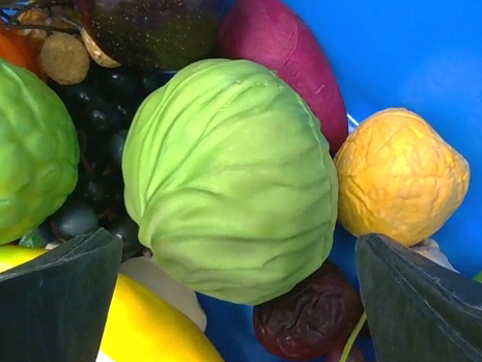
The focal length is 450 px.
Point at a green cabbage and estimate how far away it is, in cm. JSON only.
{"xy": [229, 168], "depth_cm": 14.6}
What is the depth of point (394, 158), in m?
0.18
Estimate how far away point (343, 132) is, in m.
0.22
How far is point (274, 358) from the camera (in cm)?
22.3
